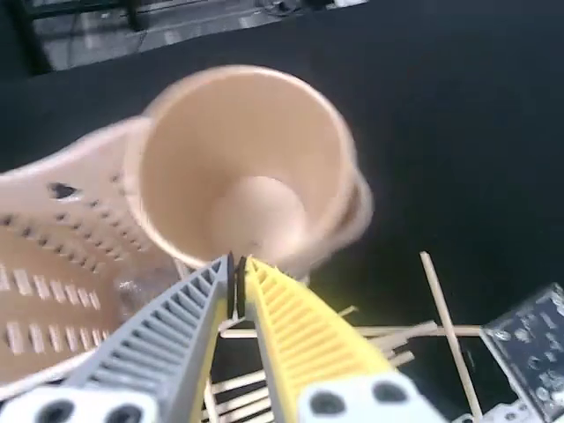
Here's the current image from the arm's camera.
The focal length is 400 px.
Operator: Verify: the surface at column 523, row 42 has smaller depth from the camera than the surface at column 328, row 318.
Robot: no
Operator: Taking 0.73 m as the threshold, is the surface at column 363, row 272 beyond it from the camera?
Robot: no
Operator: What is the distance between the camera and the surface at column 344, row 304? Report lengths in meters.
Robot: Close to 0.290 m.
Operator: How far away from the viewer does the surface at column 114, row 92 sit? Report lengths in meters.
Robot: Roughly 0.342 m from the viewpoint.
